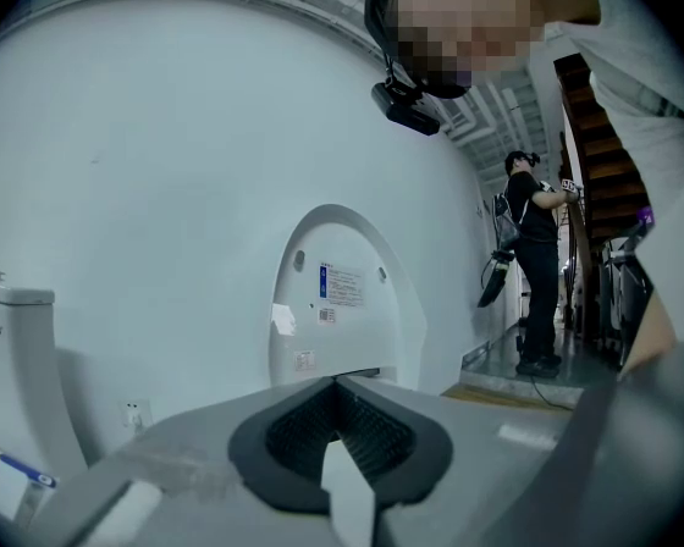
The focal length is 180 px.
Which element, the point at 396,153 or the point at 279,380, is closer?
the point at 279,380

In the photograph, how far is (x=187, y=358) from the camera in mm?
293

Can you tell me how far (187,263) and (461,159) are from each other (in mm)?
2515

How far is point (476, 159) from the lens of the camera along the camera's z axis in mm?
2073

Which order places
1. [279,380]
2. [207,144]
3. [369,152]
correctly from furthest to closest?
[369,152] > [207,144] > [279,380]

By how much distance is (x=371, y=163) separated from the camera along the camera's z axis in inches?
27.99

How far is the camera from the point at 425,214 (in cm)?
92.5

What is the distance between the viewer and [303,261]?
1.370 ft

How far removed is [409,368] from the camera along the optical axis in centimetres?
46.6

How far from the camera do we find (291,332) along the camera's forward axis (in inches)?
13.64

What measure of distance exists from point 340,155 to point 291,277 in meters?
0.50

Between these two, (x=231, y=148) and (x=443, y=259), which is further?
(x=443, y=259)

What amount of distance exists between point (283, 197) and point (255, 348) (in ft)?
1.28

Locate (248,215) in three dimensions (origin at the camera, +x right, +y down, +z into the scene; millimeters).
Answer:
(-221, -141, 399)

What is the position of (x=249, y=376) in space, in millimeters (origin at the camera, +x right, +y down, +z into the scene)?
(-210, 237, 356)

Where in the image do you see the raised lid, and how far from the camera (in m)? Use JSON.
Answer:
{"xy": [342, 289], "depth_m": 0.459}

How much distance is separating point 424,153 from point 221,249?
4.381 feet

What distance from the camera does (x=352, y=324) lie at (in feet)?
1.45
